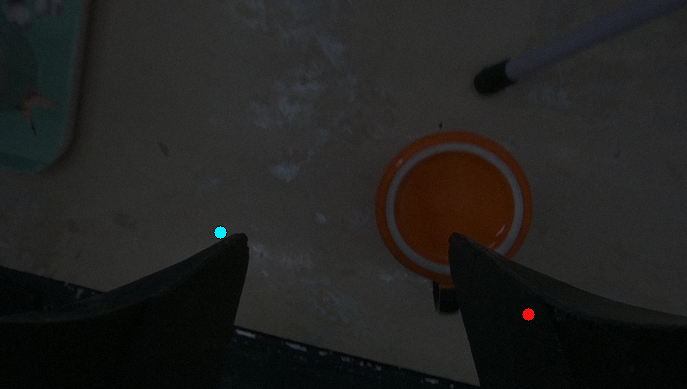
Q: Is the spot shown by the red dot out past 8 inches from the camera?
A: No.
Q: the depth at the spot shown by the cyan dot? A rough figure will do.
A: From the lens, the spot shown by the cyan dot is about 12 inches away.
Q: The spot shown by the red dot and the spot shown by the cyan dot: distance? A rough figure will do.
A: The estimated distance from the spot shown by the cyan dot to the spot shown by the red dot is 10 inches.
